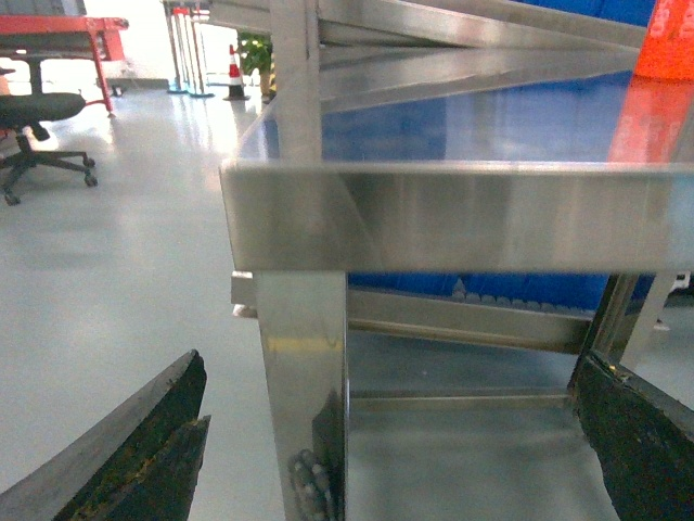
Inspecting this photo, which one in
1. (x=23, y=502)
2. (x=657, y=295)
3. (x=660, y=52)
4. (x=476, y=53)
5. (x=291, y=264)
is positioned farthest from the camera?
(x=657, y=295)

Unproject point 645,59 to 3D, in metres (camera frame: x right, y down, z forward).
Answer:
(0.239, -0.174, 0.352)

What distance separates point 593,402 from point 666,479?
0.80 inches

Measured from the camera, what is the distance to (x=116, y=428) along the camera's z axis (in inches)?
2.84

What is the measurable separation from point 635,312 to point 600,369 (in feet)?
2.91

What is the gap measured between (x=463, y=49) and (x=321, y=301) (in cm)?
58.7

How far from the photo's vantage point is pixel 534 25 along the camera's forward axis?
66.6cm

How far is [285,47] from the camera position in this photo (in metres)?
0.63

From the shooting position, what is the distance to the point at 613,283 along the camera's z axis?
84.4 centimetres

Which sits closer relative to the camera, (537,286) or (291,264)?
(291,264)

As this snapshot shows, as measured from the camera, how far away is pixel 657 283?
0.76m

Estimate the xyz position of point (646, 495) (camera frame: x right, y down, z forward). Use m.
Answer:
(0.054, 0.041, 0.079)

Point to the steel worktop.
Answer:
(455,212)

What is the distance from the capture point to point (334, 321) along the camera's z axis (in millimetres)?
200

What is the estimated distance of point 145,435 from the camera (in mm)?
75

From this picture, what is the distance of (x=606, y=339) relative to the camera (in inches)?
34.50
